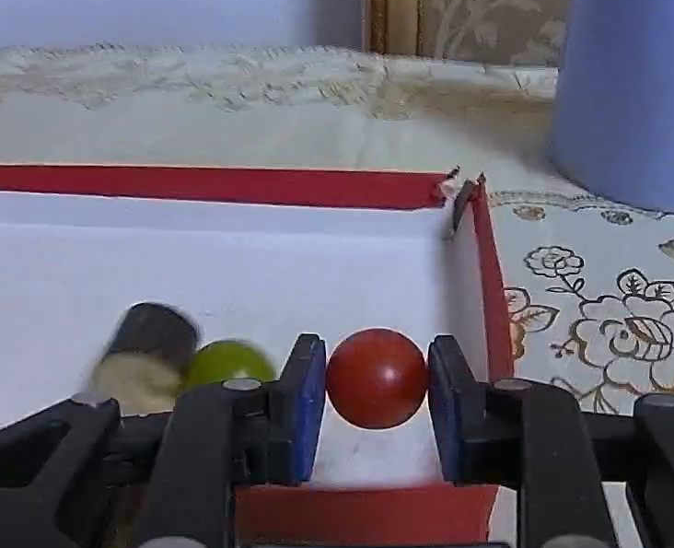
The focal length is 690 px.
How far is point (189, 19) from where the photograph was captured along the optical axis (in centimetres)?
92.2

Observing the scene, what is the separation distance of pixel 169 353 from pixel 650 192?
0.283 metres

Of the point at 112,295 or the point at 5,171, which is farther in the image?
the point at 5,171

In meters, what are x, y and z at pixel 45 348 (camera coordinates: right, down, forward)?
(-0.121, 0.033, 0.268)

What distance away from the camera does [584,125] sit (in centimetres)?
38.4

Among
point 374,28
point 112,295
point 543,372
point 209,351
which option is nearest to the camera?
point 209,351

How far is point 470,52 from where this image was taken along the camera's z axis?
0.870 m

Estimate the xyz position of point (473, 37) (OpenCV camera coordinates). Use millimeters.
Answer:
(180, -311, 860)

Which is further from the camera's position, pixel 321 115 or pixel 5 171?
pixel 321 115

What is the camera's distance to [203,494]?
0.072 m

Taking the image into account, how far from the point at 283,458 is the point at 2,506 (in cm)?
4.2

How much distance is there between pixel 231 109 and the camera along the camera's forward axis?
51.0 cm

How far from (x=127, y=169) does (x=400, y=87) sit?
0.947 feet

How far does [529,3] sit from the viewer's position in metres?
0.834

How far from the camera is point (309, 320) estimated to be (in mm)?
287

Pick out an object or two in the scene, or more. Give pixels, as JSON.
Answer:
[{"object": "round red tomato", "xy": [377, 376]}]

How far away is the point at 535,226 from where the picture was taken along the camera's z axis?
35.6cm

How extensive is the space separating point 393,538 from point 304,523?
0.085ft
